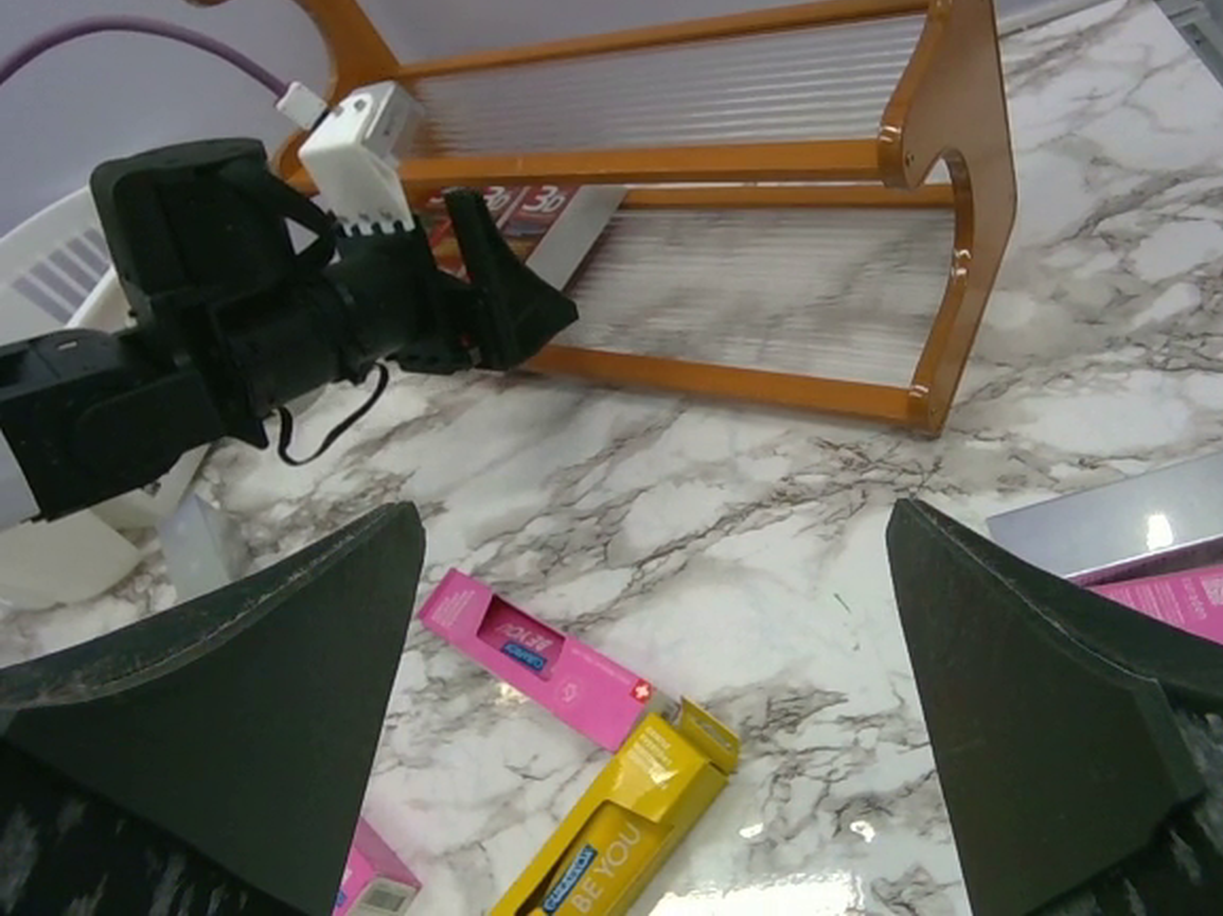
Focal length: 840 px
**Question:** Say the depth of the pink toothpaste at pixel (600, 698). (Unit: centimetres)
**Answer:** Looks like 40.4cm.

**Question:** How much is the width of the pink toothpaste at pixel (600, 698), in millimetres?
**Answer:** Somewhere near 37mm.

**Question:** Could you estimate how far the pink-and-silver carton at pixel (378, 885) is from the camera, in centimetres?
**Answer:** About 39.3cm.

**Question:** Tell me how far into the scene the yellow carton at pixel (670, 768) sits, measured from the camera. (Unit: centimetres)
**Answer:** Somewhere near 36.9cm.

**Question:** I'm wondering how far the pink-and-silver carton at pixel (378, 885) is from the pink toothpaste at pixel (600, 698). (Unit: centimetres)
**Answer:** Best guess: 13.7cm.

